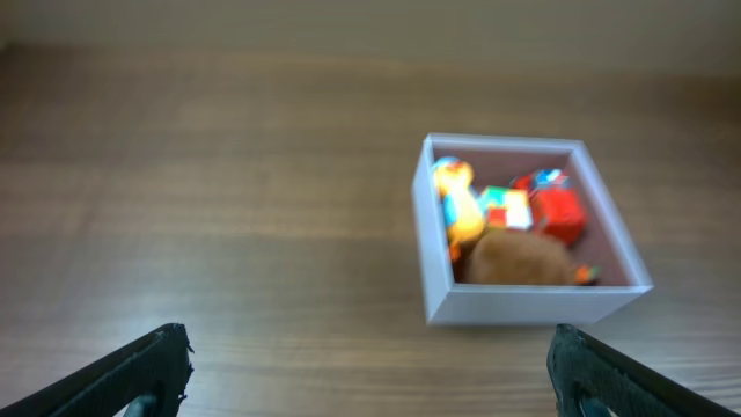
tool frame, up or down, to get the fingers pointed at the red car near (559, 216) down
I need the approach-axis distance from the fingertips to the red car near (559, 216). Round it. 30cm
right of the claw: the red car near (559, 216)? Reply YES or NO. YES
